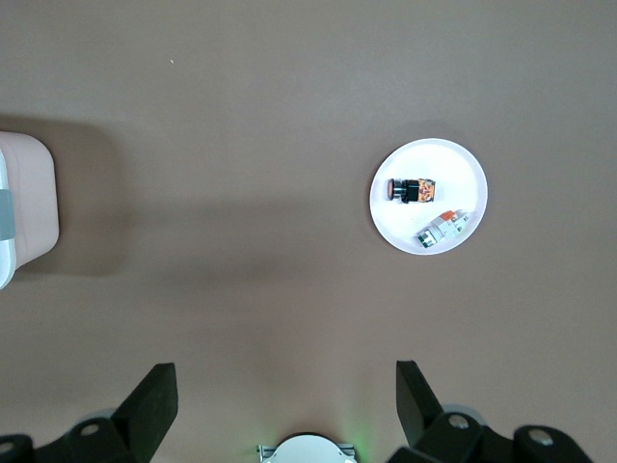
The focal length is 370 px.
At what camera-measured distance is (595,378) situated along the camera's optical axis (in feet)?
2.207

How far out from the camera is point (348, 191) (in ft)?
1.971

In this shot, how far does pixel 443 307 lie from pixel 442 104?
1.100 ft

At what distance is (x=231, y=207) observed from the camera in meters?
0.610

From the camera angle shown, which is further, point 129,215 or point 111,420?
point 129,215

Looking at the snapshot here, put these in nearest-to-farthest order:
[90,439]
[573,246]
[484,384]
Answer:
[90,439] < [573,246] < [484,384]

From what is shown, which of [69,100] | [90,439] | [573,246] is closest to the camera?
[90,439]

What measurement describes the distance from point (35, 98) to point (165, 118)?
8.02 inches

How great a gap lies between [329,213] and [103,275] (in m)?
0.405

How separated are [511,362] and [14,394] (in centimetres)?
92.8

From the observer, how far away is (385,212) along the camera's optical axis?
0.604 m

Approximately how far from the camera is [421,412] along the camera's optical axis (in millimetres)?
114

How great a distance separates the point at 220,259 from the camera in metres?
0.632

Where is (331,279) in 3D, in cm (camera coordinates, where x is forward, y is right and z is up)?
(63.7, 3.5, -7.9)

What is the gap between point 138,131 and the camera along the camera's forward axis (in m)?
0.583

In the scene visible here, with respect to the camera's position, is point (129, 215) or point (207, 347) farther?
point (207, 347)

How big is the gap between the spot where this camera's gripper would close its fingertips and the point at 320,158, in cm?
46.2

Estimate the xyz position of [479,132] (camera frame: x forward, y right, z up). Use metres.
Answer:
(0.574, 0.261, 0.155)

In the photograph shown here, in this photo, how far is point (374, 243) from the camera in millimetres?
621

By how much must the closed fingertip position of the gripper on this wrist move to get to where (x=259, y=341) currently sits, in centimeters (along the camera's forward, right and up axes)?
(50.4, -8.0, -13.5)

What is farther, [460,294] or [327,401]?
[327,401]

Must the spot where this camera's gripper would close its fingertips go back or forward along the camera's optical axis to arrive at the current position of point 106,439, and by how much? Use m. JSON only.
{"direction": "back", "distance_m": 0.065}

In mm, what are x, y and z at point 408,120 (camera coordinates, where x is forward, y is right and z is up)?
(573, 150, 174)

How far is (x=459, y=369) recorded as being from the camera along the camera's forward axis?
67.4 cm

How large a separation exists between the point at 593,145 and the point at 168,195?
67.7 centimetres

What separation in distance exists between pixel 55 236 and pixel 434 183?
611 millimetres

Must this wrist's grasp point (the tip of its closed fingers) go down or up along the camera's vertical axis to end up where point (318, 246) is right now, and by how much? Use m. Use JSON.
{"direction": "up", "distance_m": 0.037}
